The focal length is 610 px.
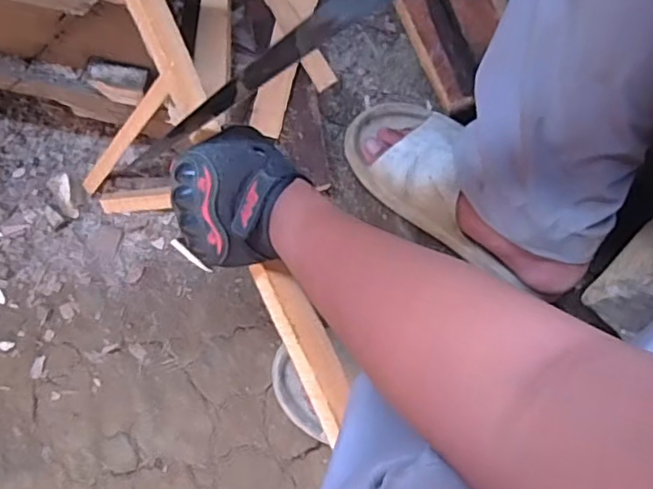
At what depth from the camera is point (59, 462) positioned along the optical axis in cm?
66.5

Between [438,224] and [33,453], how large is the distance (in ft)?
1.679

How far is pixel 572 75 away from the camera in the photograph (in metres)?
0.500

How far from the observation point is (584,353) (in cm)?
25.8

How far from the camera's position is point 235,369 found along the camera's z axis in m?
0.684

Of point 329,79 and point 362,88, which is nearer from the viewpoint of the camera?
point 329,79

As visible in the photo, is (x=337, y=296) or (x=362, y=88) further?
(x=362, y=88)

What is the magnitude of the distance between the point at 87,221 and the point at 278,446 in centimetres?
33.7

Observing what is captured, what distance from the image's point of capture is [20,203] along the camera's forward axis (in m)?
0.702

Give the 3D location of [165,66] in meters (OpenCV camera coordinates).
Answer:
(-0.135, -0.150, 0.504)

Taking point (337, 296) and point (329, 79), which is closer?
point (337, 296)

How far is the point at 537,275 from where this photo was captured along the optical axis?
624 millimetres

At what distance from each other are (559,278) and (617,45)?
234 millimetres

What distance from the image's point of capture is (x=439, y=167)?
24.84 inches

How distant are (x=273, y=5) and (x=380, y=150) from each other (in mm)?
207

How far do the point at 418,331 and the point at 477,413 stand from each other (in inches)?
2.05

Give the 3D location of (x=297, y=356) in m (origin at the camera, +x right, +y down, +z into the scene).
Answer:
(-0.025, 0.094, 0.519)

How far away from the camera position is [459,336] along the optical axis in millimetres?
285

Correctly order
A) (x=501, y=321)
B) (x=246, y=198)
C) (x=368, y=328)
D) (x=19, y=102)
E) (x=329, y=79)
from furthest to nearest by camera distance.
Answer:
1. (x=19, y=102)
2. (x=329, y=79)
3. (x=246, y=198)
4. (x=368, y=328)
5. (x=501, y=321)

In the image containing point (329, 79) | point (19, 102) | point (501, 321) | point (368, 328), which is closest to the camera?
point (501, 321)

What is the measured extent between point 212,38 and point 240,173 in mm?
256

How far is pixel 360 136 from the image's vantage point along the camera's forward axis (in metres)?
0.682

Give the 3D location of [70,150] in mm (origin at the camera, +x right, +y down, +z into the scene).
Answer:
(-311, -115, 725)
